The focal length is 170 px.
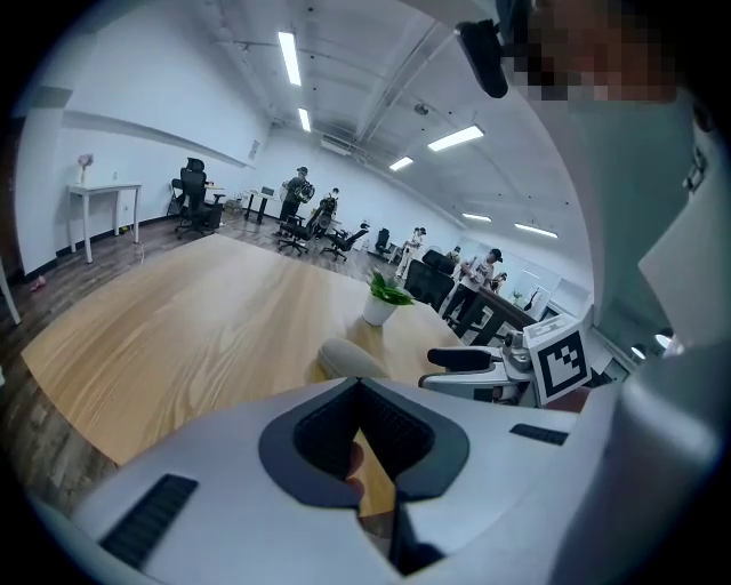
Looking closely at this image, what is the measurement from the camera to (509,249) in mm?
4435

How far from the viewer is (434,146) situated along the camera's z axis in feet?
7.604

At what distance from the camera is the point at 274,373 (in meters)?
0.262

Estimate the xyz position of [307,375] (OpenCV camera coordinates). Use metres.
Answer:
(-0.102, 0.153, 0.290)

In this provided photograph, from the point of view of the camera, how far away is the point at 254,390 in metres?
0.218

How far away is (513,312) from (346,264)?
3446 mm

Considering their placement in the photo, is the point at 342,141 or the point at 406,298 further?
the point at 342,141

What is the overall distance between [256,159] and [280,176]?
909 millimetres

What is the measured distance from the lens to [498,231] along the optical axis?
15.928 feet

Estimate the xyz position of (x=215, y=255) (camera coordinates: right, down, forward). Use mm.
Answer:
(-509, -125, 480)

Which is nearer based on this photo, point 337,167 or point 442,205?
point 337,167

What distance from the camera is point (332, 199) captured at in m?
4.219

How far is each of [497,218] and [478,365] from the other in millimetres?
6985

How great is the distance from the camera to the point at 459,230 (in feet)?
20.171

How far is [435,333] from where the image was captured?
69.8 centimetres

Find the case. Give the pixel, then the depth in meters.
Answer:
(348, 360), 0.309 meters

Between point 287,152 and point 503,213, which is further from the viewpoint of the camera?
point 503,213

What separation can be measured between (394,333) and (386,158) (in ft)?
19.075
